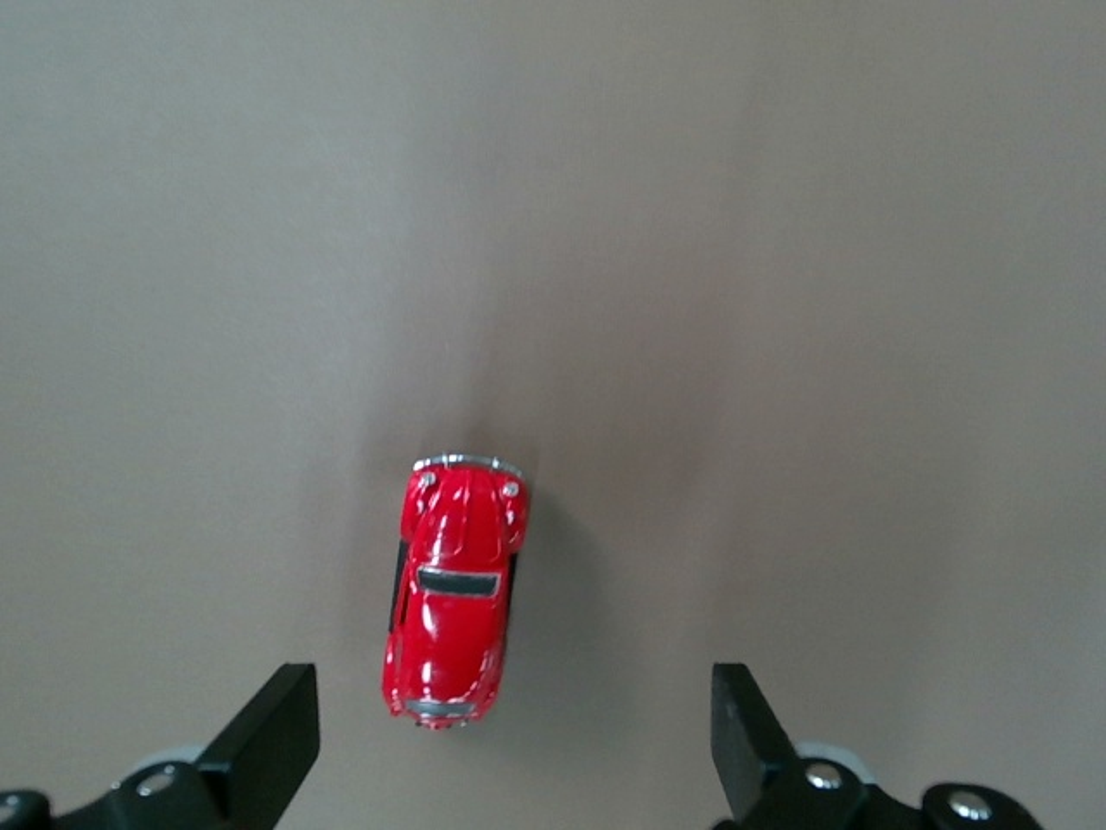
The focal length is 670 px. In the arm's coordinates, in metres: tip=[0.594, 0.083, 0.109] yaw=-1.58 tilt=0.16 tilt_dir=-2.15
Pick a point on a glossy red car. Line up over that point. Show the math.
Glossy red car: at (467, 505)
Going straight down, the gripper lands at: (500, 555)
Gap right in the picture ≈ -0.011 m
Gap up in the picture ≈ 0.019 m
Picture right, in the arm's axes = (cos(yaw), sin(yaw)) = (cos(-1.58), sin(-1.58)) = (-0.009, -1.000)
Picture up, in the arm's axes = (-sin(yaw), cos(yaw)) = (1.000, -0.009)
Move = gap right × picture right + gap up × picture up = -0.011 × (-0.009, -1.000) + 0.019 × (1.000, -0.009) = (0.019, 0.011) m
Target = tip + move = (0.594, 0.083) + (0.019, 0.011) = (0.613, 0.094) m
Distance to move = √(0.019² + 0.011²) = 0.022 m
Lined up already (within 0.02 m)? 0.022 ≥ 0.02, so no
